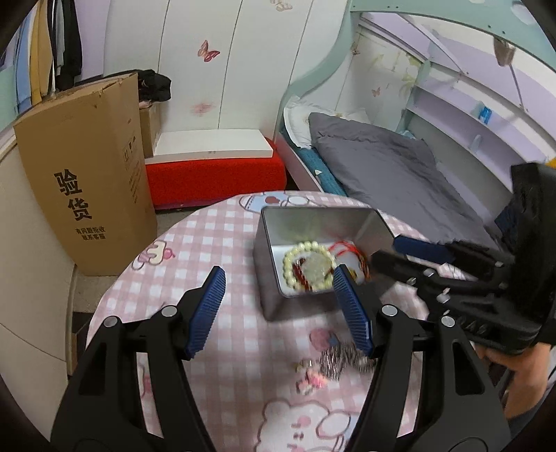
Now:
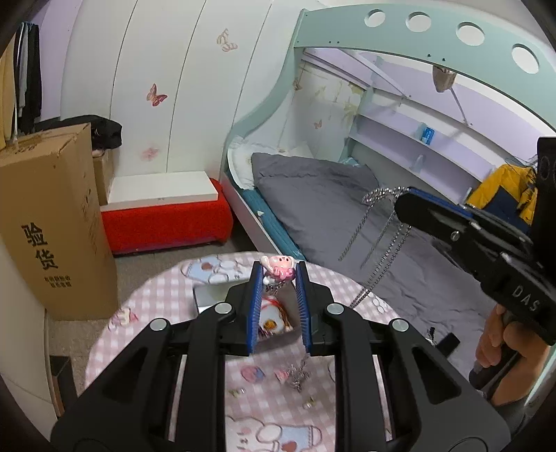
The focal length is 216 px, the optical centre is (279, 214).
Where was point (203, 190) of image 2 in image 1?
[257, 146]
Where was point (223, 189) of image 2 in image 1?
[277, 148]
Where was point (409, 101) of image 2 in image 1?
[467, 78]
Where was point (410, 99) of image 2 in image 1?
[468, 77]
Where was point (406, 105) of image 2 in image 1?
[464, 82]
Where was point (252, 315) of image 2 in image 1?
on the gripper
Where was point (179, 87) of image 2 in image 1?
[233, 43]
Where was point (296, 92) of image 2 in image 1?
[354, 56]
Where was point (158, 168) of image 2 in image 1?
[210, 124]
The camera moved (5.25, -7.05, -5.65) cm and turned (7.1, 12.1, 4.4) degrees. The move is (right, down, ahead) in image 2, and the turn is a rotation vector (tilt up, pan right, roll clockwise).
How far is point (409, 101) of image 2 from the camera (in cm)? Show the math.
Match in image 1: (467, 78)
Lens distortion: too large to triangulate
Estimated depth: about 134.0 cm
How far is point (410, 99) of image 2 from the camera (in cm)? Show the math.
Match in image 1: (468, 77)
Lens distortion: too large to triangulate
Estimated depth: about 131.4 cm
